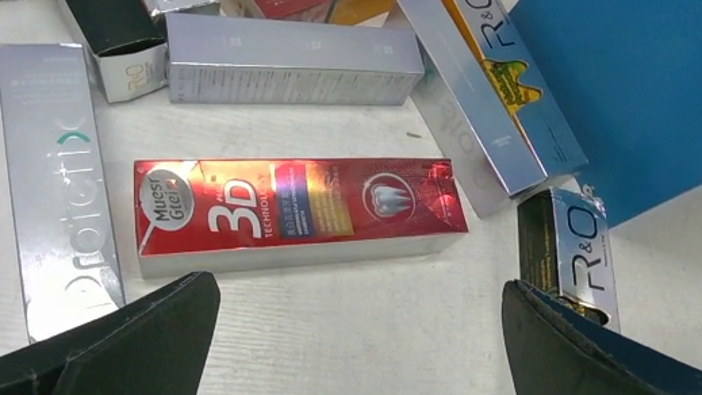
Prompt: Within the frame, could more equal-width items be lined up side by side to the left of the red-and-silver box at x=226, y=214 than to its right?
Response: No

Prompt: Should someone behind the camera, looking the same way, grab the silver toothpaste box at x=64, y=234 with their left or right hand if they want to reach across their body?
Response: Right

